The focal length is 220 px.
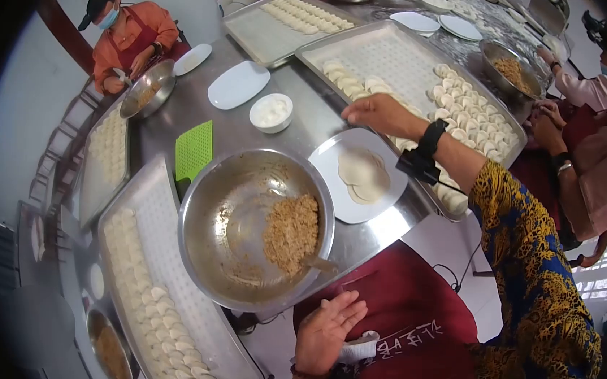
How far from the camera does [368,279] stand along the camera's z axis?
0.450 meters

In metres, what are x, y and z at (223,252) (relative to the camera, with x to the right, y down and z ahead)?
(-0.164, 0.127, 0.416)

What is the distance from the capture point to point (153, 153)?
0.664m

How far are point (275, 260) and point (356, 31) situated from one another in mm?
701

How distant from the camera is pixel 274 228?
1.239ft

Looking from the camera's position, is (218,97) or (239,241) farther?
(218,97)

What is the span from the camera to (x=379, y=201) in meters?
0.393

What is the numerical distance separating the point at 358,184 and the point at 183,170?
426 millimetres

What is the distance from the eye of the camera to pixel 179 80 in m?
0.680

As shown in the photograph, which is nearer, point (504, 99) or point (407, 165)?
point (407, 165)

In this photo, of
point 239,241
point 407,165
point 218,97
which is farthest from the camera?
point 218,97

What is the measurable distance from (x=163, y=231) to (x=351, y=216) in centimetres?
44.2

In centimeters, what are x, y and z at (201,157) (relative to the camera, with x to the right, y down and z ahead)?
(-25.8, -8.2, 51.6)

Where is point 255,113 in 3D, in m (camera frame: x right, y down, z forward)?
(-0.110, -0.172, 0.474)

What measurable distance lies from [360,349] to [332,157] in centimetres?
36.0

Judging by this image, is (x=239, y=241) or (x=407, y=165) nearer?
(x=407, y=165)

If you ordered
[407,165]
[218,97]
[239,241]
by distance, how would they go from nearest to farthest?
1. [407,165]
2. [239,241]
3. [218,97]

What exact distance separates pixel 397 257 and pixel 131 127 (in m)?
1.041

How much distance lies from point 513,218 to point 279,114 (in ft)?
1.519

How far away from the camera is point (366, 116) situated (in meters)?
0.338

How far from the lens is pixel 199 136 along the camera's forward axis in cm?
54.4

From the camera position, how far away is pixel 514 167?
1.643 feet

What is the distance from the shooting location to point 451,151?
24.7 cm
